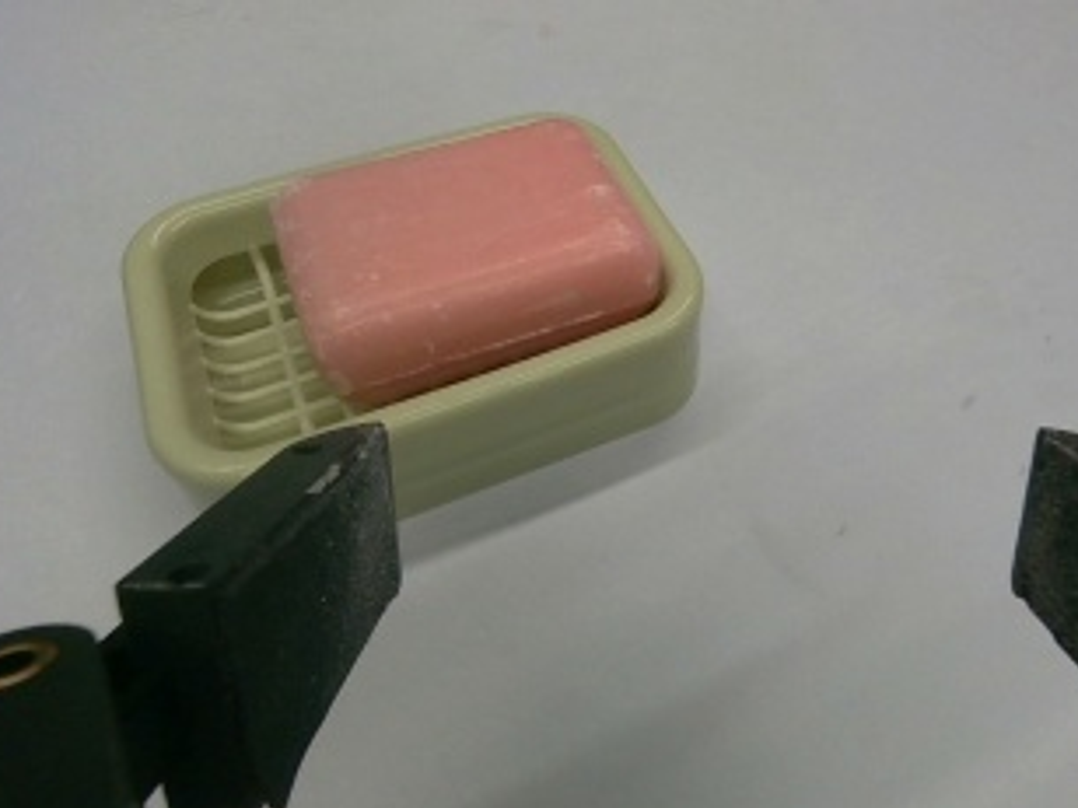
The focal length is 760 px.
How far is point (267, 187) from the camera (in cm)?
18.6
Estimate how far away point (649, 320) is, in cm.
16.8
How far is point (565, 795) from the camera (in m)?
0.147
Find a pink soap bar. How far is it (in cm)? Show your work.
Pixel: (470, 250)
Endpoints: (294, 306), (633, 204)
Size in the image = √((633 - 294)² + (306 - 204)²) = 354 px
True size ≈ 7.5 cm
Depth = focal length × true size / size in the image = 760 × 7.5 / 354 = 16.1 cm
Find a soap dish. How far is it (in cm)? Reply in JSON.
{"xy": [232, 390], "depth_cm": 17.0}
